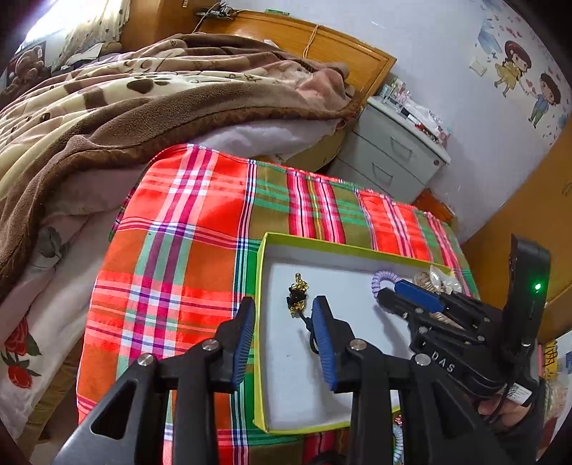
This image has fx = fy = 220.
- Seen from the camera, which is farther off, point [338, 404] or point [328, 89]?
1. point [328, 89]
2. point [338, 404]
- 1
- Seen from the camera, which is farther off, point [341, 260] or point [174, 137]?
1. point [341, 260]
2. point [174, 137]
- 2
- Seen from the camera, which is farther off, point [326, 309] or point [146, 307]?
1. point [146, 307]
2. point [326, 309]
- 1
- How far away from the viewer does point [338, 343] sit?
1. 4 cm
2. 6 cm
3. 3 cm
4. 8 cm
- 4
